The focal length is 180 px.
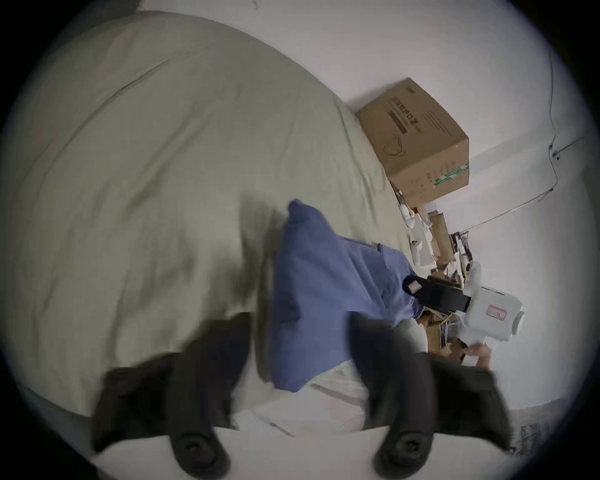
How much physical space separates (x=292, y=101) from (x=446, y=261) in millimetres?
1826

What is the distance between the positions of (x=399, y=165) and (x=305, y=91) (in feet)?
1.91

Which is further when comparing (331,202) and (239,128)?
(331,202)

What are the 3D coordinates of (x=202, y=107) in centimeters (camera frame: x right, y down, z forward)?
(-12.8, -17.4, 16.5)

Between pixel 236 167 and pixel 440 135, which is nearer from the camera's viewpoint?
pixel 236 167

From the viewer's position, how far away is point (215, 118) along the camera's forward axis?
17.6 cm

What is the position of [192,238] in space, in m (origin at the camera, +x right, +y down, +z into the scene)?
(-0.088, -0.002, 0.129)

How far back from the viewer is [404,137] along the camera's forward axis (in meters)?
0.73

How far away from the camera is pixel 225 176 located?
16.7 cm

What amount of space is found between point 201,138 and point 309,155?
0.632ft

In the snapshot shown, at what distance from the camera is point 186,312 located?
0.354 feet

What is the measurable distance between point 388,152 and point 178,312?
3.407ft

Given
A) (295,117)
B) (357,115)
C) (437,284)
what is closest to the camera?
(437,284)

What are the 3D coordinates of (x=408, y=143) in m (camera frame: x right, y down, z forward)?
(0.560, -0.503, 0.716)

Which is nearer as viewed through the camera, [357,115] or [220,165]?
[220,165]

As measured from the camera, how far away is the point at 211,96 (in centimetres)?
18.0

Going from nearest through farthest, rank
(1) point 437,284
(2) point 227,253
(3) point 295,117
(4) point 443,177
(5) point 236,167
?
(2) point 227,253 → (5) point 236,167 → (1) point 437,284 → (3) point 295,117 → (4) point 443,177

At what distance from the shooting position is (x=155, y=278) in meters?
0.10

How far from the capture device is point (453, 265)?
1321mm

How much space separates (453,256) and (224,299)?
6.358 feet

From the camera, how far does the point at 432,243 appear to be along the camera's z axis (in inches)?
48.31

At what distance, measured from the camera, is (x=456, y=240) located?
1.87 metres

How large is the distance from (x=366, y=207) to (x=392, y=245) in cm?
14.7
